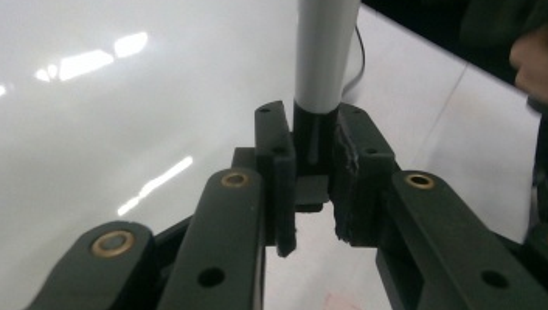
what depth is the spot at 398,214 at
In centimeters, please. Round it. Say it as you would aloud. seven centimetres
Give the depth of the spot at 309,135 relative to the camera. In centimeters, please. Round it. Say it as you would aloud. nine centimetres
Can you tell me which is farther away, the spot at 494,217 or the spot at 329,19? the spot at 494,217
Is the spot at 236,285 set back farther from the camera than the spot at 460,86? no
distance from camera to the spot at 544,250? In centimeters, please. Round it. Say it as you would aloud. six centimetres
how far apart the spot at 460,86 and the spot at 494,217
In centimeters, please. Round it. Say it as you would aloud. nineteen centimetres
